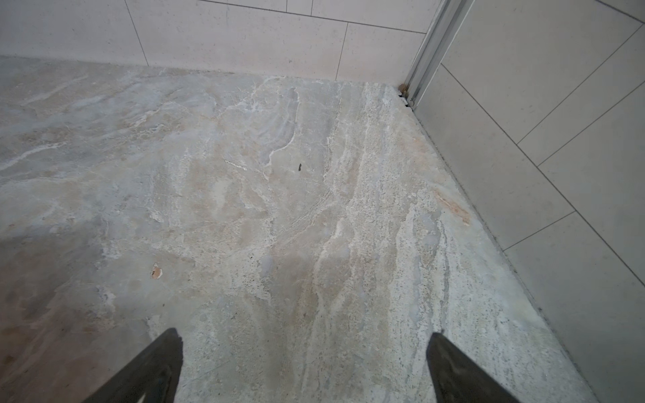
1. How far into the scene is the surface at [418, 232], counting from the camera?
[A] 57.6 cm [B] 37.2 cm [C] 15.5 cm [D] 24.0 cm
[D]
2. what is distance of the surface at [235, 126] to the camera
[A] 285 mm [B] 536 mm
[A]
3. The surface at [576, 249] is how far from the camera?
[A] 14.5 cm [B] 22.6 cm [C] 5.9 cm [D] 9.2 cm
[B]
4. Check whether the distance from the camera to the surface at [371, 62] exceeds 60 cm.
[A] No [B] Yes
[A]
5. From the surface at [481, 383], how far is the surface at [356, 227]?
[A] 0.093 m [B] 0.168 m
[B]
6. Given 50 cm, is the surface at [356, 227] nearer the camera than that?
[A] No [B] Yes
[B]
